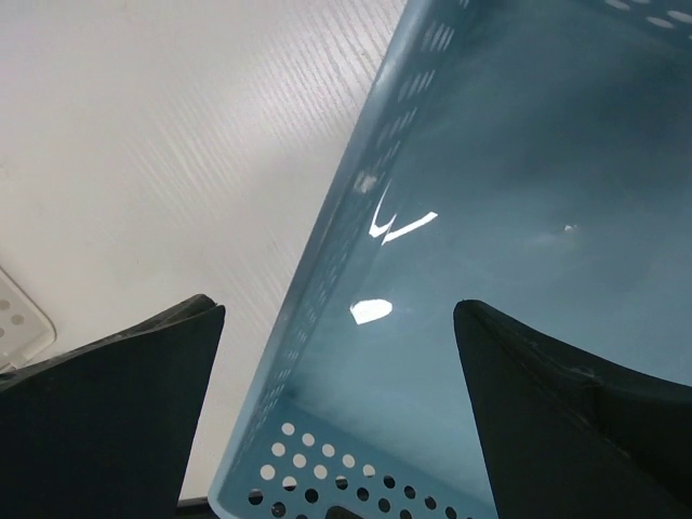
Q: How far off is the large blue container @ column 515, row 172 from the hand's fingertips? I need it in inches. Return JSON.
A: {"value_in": 4.2}
